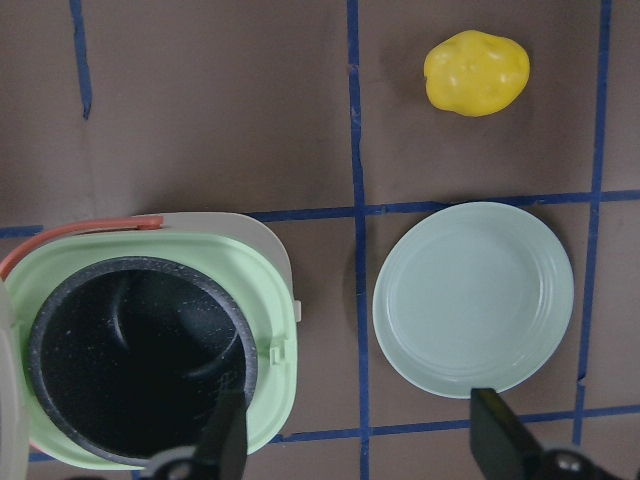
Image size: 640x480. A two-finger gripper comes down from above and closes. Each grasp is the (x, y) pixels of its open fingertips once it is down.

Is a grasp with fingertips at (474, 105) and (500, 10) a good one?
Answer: No

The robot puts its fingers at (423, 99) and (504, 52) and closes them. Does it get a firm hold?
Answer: No

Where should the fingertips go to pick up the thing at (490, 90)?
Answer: [[459, 128], [480, 25]]

